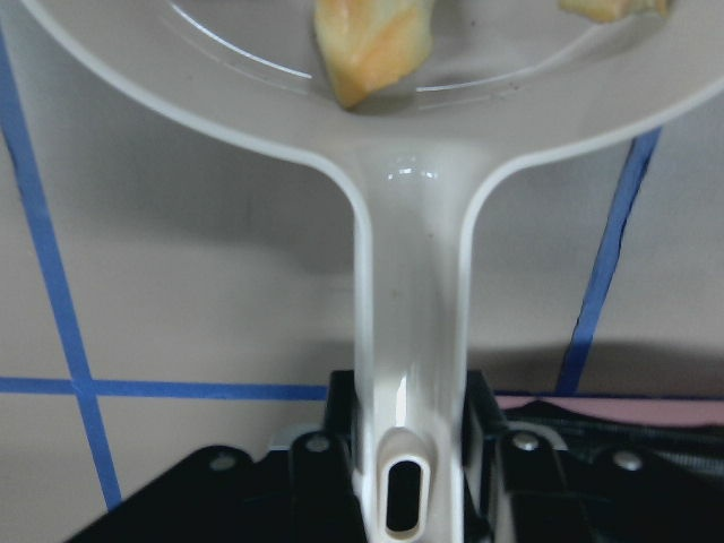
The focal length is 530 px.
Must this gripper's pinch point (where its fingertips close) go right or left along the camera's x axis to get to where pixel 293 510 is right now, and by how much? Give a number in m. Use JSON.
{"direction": "left", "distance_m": 0.024}

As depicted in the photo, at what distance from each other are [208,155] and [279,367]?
0.348 ft

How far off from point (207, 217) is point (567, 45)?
149 millimetres

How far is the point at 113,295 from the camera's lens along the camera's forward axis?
235mm

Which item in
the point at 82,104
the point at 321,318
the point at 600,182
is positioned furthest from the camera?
the point at 321,318

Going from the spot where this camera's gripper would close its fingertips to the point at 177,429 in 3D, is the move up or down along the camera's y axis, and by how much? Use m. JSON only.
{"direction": "down", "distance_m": 0.044}

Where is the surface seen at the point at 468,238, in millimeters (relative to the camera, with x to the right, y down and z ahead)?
(25, -8, 136)

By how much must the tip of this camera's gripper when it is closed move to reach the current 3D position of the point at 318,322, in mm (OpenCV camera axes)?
(-36, -14, 86)

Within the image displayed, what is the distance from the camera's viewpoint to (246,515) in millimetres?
101

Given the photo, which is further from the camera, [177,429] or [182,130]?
[177,429]

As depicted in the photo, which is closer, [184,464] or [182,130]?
[184,464]

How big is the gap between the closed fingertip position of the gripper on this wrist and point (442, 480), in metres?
0.025

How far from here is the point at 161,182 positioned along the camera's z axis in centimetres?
21.1

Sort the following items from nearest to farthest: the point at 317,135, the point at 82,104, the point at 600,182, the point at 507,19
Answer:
the point at 317,135, the point at 507,19, the point at 82,104, the point at 600,182

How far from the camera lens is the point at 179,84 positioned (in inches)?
5.38

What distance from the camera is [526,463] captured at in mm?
103

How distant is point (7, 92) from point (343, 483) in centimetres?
19.2

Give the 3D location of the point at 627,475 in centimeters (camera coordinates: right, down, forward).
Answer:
(4.8, 3.9, 10.0)

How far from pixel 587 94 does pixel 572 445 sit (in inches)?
5.75

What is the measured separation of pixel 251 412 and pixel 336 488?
191 mm

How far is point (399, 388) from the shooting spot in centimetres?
15.4

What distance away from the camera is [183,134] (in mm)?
202

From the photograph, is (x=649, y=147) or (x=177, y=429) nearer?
(x=649, y=147)

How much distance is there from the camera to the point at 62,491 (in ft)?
0.957

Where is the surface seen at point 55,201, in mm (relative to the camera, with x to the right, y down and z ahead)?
(-127, -27, 213)

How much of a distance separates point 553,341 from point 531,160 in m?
0.146

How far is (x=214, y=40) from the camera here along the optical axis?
0.567ft
